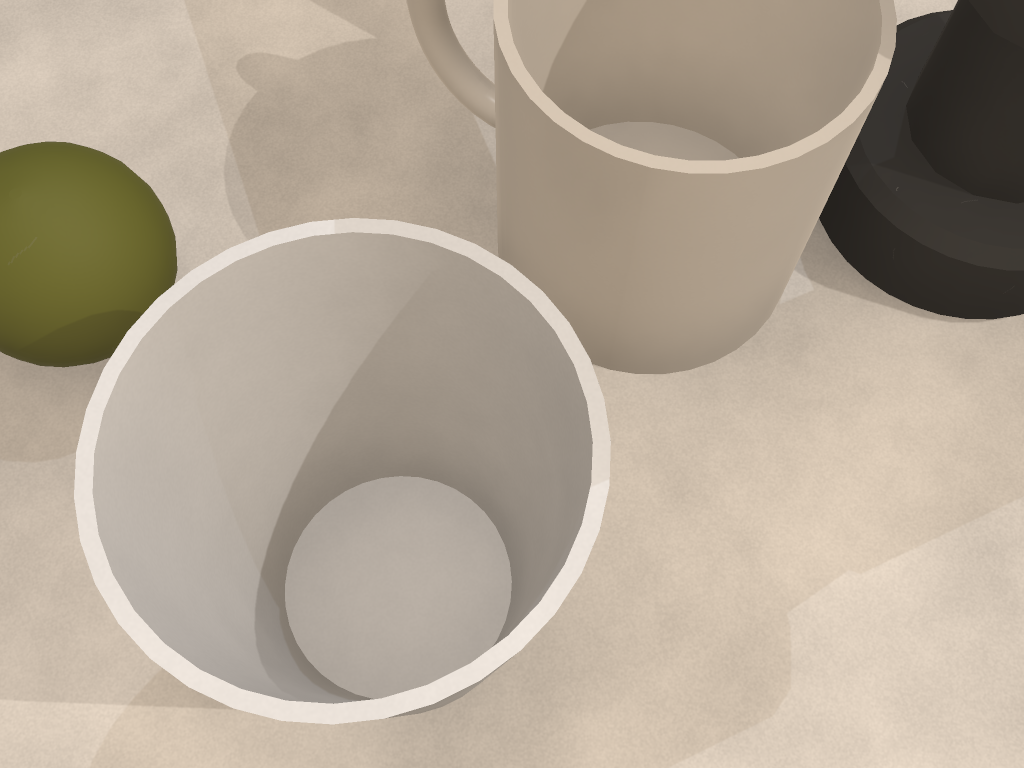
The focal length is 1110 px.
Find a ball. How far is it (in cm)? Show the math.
Pixel: (76, 253)
Edges: (88, 147), (88, 363)
Size in the image = 363 - 147 = 216 px
Actual size ≈ 5.3 cm
Depth = focal length × actual size / size in the image = 1110 × 5.3 / 216 = 27.2 cm
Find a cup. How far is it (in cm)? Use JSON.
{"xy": [342, 471], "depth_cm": 27.4}
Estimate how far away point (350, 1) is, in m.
0.352
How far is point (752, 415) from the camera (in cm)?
29.6
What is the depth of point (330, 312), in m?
0.220
